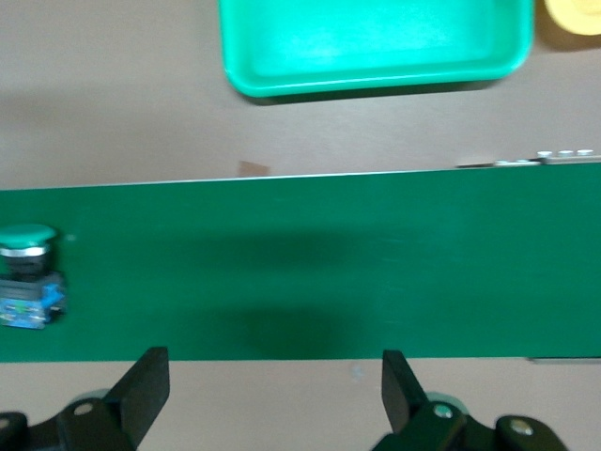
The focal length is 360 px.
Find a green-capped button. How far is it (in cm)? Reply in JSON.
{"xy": [23, 235], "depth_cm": 27.8}
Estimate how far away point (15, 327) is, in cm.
29.6
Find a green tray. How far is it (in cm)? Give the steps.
Pixel: (305, 46)
Edge pixels: (223, 48), (529, 48)
Size in pixels = 529 − 223 = 306 px
True size ≈ 25.0 cm
Distance = focal length × true size / size in pixels = 360 × 25.0 / 306 = 29.4 cm
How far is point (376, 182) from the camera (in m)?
0.270
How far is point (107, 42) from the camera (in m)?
0.335
